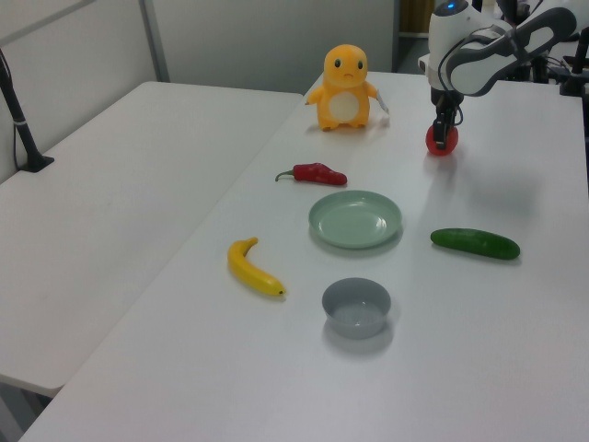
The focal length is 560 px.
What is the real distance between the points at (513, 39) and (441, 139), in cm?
35.1
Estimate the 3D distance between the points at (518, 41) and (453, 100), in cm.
27.8
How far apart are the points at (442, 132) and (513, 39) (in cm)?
32.8
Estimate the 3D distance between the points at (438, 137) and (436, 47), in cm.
23.0
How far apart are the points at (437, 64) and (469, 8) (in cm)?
13.0
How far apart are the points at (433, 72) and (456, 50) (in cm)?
7.9
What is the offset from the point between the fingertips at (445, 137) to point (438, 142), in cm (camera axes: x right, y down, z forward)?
-3.0, 1.8, -4.4
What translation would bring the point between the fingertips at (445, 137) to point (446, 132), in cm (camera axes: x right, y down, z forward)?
-1.6, -0.3, -6.9
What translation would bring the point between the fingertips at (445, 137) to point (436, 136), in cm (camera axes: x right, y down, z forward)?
-4.1, 0.8, -7.1
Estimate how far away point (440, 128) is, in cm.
130.4
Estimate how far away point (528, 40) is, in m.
0.99
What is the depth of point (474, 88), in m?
1.10
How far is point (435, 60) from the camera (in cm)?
121.2
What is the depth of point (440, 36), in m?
1.16
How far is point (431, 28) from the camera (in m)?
1.17
